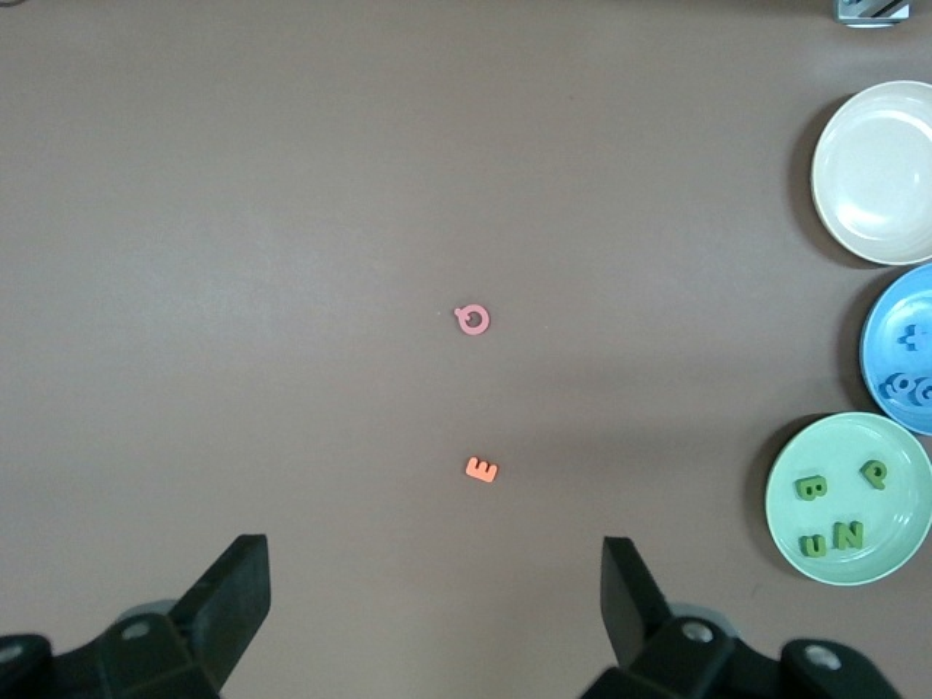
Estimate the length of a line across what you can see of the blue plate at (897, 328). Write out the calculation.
Physical size ≈ 15.6 cm
Opposite edges: (896, 281), (896, 420)
Size in the image = 420 − 281 = 139 px
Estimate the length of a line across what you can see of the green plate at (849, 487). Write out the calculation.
Physical size ≈ 19.7 cm
Opposite edges: (848, 412), (848, 584)
Size in the image = 584 − 412 = 172 px
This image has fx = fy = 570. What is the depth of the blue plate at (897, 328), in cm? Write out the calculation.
Distance = focal length × physical size ÷ size in the image = 570 × 15.6 ÷ 139 = 64.0 cm
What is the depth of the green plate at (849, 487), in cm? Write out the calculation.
Distance = focal length × physical size ÷ size in the image = 570 × 19.7 ÷ 172 = 65.3 cm
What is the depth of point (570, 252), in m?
0.63
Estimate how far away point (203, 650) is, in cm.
11.6
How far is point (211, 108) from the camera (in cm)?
59.9
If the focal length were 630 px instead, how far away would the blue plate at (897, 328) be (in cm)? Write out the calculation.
Distance = focal length × physical size ÷ size in the image = 630 × 15.6 ÷ 139 = 70.7 cm
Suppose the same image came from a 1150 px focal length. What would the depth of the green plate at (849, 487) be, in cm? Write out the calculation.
Distance = focal length × physical size ÷ size in the image = 1150 × 19.7 ÷ 172 = 131.7 cm
